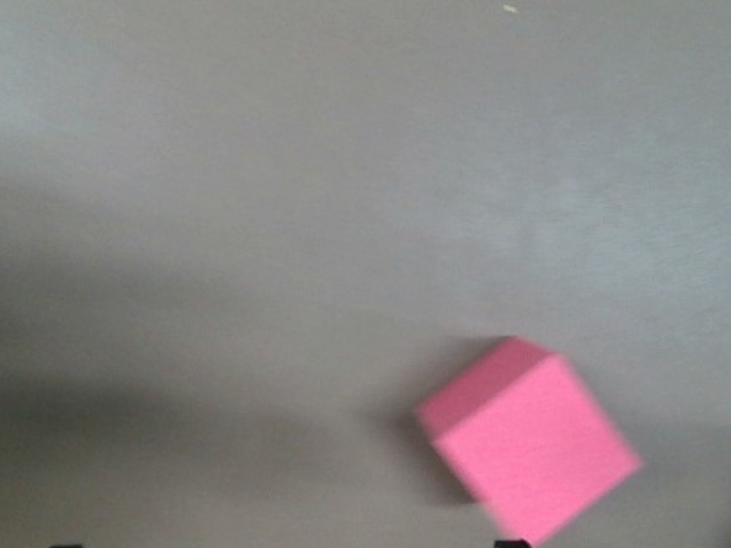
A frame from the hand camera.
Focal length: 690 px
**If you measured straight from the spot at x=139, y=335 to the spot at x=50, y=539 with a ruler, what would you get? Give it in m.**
Best guess: 0.111 m.

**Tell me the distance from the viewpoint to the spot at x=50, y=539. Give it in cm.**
The spot at x=50, y=539 sits about 32.5 cm away.

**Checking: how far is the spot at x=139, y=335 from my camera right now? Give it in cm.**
Depth: 32.4 cm.

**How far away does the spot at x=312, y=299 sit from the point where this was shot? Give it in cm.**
Somewhere near 32.8 cm.

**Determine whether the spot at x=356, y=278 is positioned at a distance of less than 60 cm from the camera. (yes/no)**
yes

